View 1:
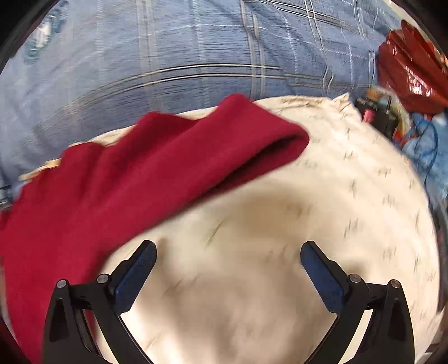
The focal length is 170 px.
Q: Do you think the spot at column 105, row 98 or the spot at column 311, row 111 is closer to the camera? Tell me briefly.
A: The spot at column 105, row 98 is nearer.
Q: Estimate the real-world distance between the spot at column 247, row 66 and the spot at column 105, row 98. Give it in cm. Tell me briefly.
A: They're about 23.0 cm apart.
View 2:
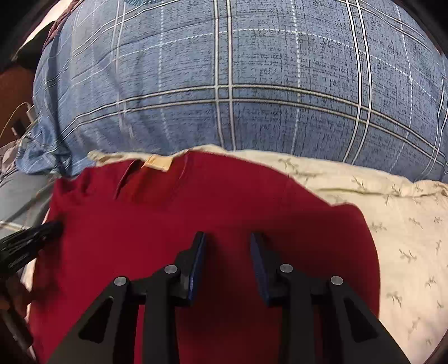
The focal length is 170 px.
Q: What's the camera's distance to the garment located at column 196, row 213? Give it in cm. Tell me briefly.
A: Maybe 14.2 cm.
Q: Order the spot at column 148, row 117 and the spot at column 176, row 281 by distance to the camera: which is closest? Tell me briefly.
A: The spot at column 176, row 281 sits closer.
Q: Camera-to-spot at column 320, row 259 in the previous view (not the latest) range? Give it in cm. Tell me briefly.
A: 8.1 cm from the camera.
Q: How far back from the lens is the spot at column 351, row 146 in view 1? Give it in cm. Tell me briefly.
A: I'd say 19.9 cm.
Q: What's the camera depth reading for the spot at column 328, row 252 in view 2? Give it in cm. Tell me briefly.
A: That's 9.6 cm.
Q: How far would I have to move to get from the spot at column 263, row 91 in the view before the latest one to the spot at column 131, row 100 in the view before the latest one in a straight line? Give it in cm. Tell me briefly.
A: ~21.1 cm
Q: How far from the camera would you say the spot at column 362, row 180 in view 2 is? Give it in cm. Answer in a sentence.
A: The camera is 15.5 cm from the spot at column 362, row 180 in view 2.
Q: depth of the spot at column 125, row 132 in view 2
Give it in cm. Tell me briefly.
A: I'd say 20.8 cm.
